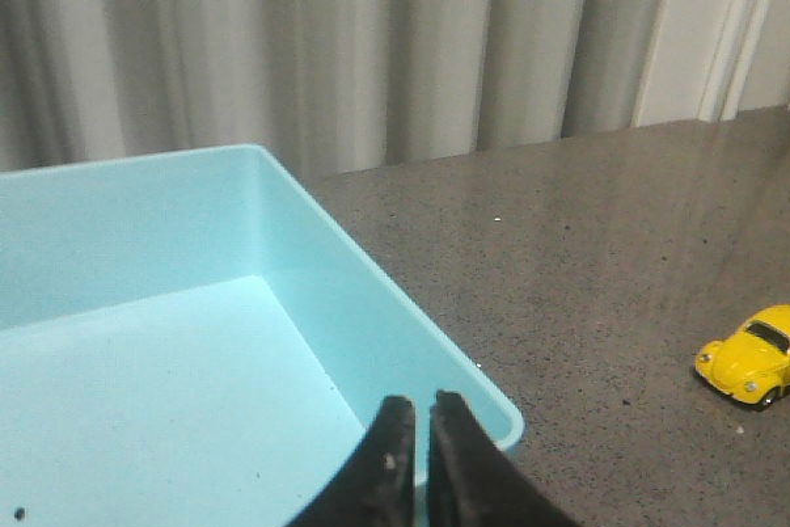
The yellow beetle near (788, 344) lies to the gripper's right.
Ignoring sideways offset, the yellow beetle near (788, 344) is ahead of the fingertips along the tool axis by 0.258 m.
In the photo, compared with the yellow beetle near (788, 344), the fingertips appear lower.
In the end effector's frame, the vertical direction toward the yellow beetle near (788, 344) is down.
